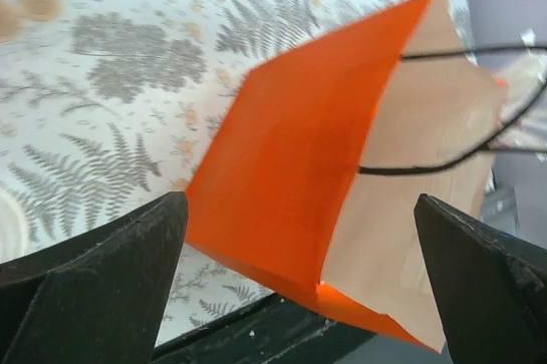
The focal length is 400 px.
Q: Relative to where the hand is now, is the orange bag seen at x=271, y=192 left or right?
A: Left for the orange bag seen at x=271, y=192.
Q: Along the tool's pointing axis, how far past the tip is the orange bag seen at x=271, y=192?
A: It's 3.0 inches.
